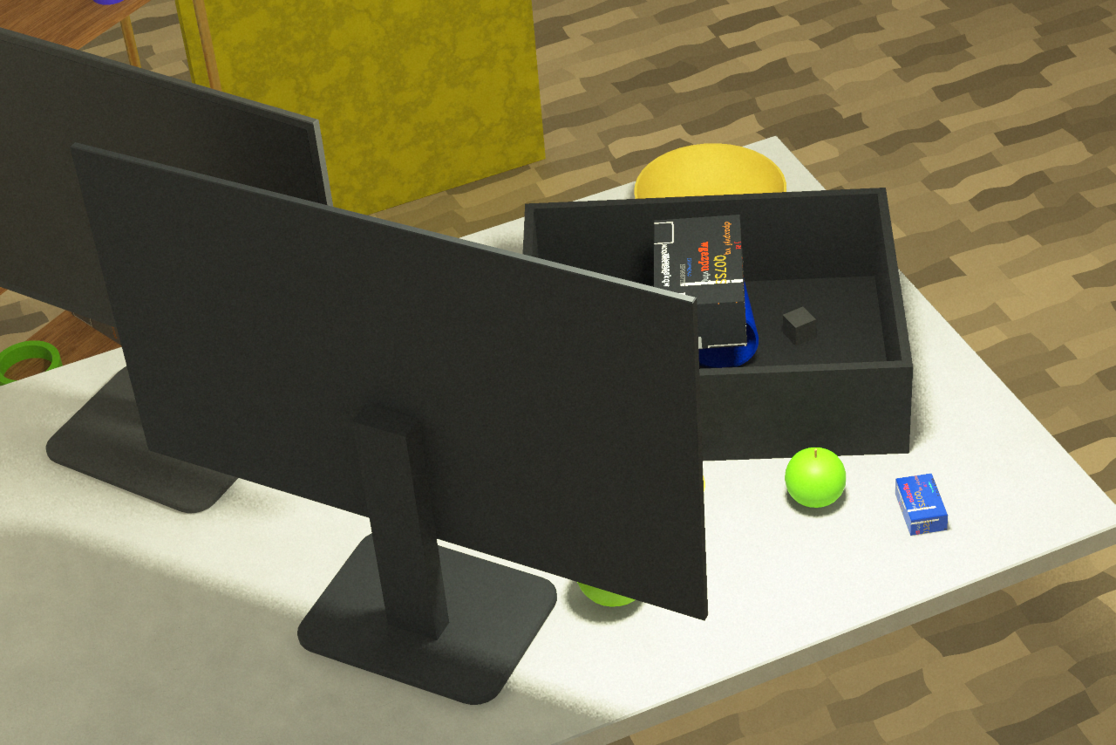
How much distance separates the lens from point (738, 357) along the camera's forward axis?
96.87 inches

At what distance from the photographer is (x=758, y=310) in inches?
99.69

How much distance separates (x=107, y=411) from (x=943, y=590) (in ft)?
3.036

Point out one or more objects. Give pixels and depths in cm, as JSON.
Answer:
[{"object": "cube", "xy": [799, 325], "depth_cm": 246.7}, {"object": "box", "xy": [705, 273], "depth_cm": 236.5}]

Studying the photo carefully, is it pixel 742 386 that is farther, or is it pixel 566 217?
pixel 566 217

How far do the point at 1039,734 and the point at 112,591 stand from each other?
1305 mm

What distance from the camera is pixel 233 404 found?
2.135m

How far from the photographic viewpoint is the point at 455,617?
86.82 inches

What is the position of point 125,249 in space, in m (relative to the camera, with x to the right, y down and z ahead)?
(-0.395, -0.112, 2.059)

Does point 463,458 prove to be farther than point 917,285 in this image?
No

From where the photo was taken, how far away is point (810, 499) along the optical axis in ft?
7.442

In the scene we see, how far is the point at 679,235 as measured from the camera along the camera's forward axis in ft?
7.954

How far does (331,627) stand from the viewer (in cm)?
220.6

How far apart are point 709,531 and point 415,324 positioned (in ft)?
1.578

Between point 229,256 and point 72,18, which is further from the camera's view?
point 72,18

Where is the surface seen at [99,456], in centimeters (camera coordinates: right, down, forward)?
(-49.0, 9.0, 241.5)

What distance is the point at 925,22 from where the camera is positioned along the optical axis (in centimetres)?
423.9

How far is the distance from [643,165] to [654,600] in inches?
79.03
